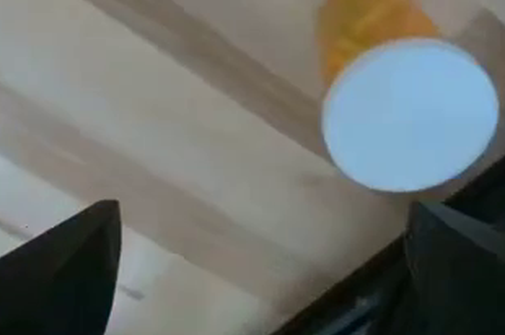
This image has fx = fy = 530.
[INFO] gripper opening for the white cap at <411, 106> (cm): 4.6
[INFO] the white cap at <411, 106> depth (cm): 14.2
